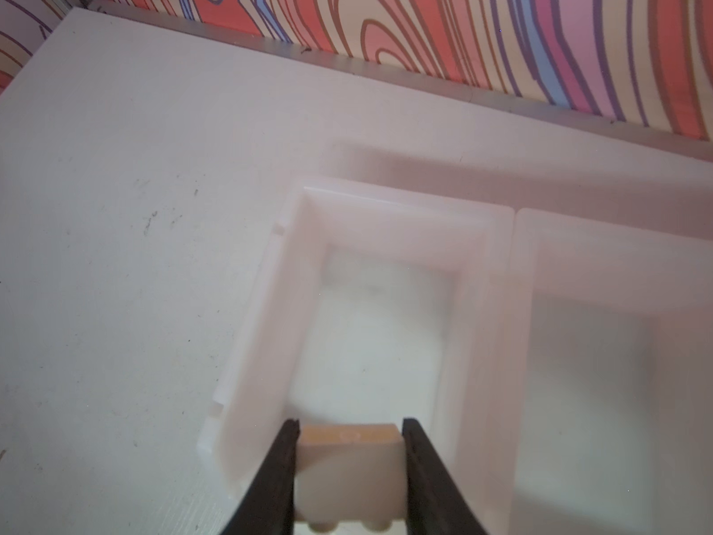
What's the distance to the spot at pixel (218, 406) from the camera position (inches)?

5.5 in

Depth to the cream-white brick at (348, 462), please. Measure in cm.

7.5 cm

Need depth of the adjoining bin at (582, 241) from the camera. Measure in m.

0.144 m

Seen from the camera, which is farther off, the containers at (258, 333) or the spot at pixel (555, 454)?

the spot at pixel (555, 454)

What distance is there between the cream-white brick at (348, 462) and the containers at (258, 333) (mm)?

91 mm

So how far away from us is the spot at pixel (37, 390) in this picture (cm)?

23.7 cm

